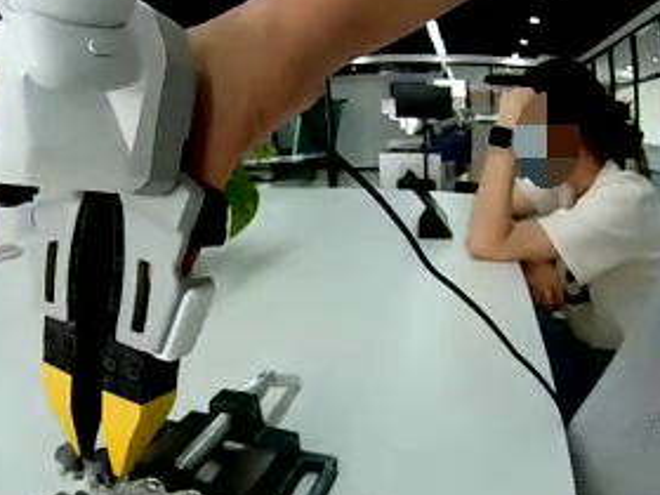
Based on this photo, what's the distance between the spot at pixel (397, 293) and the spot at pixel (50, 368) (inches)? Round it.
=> 20 in
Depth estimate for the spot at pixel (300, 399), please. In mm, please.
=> 390 mm
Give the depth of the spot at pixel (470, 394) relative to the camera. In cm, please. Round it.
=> 40 cm
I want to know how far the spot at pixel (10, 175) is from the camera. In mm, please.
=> 116 mm
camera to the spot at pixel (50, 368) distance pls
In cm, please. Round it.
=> 19 cm
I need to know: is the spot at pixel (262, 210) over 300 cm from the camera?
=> no
